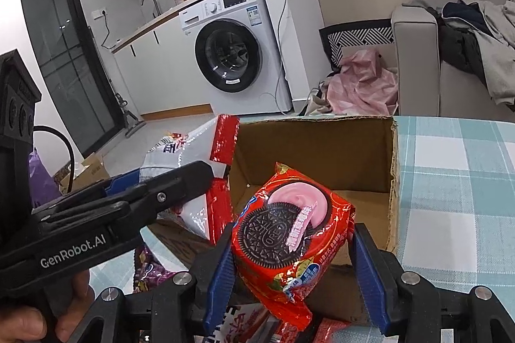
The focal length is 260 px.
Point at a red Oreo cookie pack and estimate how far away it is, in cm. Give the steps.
Location: (290, 232)
Edges: (237, 218), (328, 266)
Apparent span = √((328 - 237)² + (266 - 218)²) = 103 px
Actual span ≈ 4.4 cm
Distance from the camera = focal length × actual span / apparent span = 260 × 4.4 / 103 = 11.1 cm
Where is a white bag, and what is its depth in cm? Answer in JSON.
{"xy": [196, 149], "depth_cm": 15.4}
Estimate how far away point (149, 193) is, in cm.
11.9
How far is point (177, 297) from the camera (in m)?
0.07
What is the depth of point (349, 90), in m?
1.49
